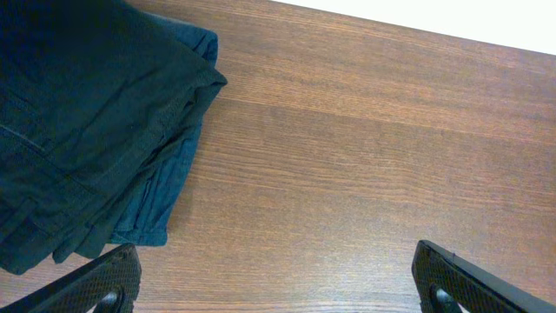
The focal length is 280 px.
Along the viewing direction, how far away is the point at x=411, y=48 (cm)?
About 40.7 cm
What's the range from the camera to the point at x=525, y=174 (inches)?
About 16.0 in
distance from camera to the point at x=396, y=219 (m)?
About 0.369 m
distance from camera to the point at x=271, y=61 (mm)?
About 374 mm
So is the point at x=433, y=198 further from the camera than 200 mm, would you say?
Yes
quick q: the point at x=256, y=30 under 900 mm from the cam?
Yes
